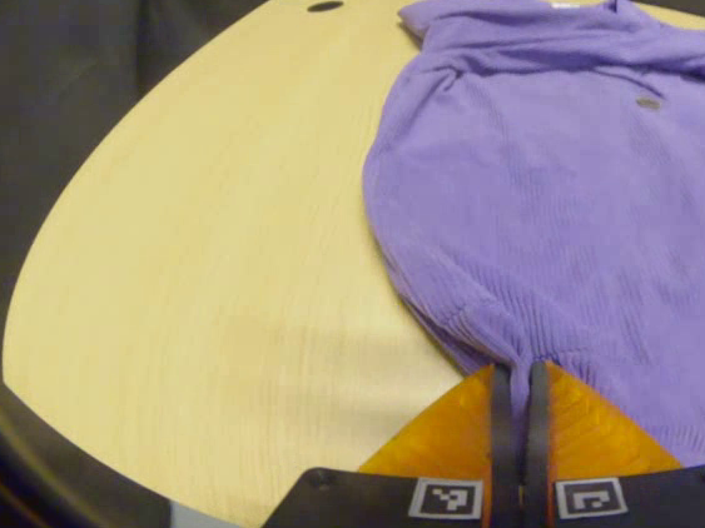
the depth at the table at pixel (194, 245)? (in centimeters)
about 25.7cm

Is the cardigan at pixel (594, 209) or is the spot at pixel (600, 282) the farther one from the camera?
the cardigan at pixel (594, 209)

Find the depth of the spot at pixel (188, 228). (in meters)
about 0.268m

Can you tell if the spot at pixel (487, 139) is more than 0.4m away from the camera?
no

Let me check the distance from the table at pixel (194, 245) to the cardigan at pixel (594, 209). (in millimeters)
about 256mm

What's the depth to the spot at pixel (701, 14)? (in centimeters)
about 40.6cm

